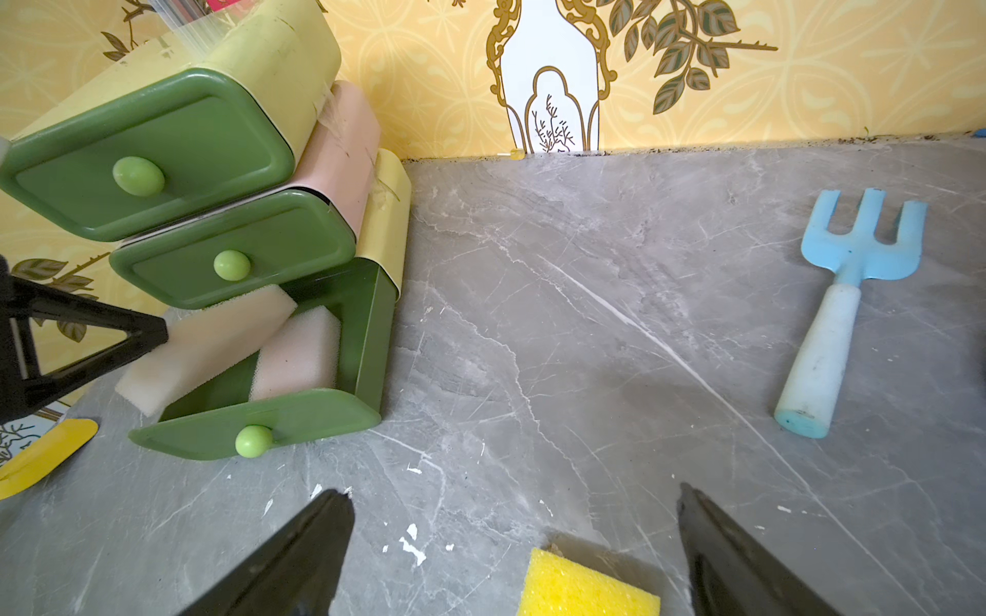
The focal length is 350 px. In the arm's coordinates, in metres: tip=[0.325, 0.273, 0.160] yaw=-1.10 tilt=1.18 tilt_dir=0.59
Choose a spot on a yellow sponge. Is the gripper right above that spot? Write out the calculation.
Yellow sponge: pixel (566, 589)
Where the gripper would land: (570, 568)
Offset right in the image ≈ -0.002 m
Offset up in the image ≈ -0.009 m
Image right, in the arm's axes = (cos(yaw), sin(yaw)) = (cos(-1.10), sin(-1.10)) = (0.454, -0.891)
Image up, in the arm's axes = (-sin(yaw), cos(yaw)) = (0.891, 0.454)
Move = offset right × image right + offset up × image up = -0.002 × (0.454, -0.891) + (-0.009) × (0.891, 0.454) = (-0.009, -0.002) m
Target = tip + move = (0.325, 0.273) + (-0.009, -0.002) = (0.316, 0.271) m
Length of the move = √((-0.009)² + (-0.002)²) = 0.009 m
Lined up (within 0.02 m)? 0.009 < 0.02, so yes
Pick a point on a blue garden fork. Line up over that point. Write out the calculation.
Blue garden fork: pixel (854, 255)
Where the gripper would land: (570, 568)
Offset right in the image ≈ 0.222 m
Offset up in the image ≈ 0.167 m
Image right, in the arm's axes = (cos(yaw), sin(yaw)) = (cos(-1.10), sin(-1.10)) = (0.454, -0.891)
Image up, in the arm's axes = (-sin(yaw), cos(yaw)) = (0.891, 0.454)
Move = offset right × image right + offset up × image up = 0.222 × (0.454, -0.891) + 0.167 × (0.891, 0.454) = (0.250, -0.122) m
Target = tip + move = (0.325, 0.273) + (0.250, -0.122) = (0.575, 0.151) m
Length of the move = √(0.250² + (-0.122)²) = 0.278 m
Lined up already (within 0.02 m)? 0.278 ≥ 0.02, so no
